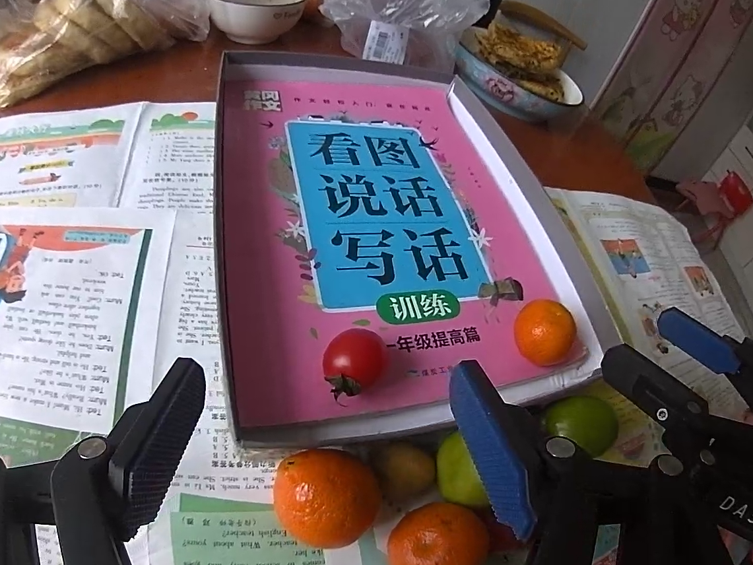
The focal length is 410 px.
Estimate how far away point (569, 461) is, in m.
0.07
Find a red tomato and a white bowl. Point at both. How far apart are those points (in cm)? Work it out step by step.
Red tomato: pixel (353, 359), depth ≈ 16.9 cm
White bowl: pixel (257, 6), depth ≈ 34.2 cm
Offset in the image plane ≈ 30.1 cm
Depth offset = 34.2 − 16.9 = 17.3 cm
Total distance = √(offset in the image plane² + depth offset²) = √(30.1² + 17.3²) = 34.7 cm
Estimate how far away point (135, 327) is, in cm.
19.3
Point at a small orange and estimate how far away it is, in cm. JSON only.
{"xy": [544, 332], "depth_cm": 19.6}
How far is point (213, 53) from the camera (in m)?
0.37
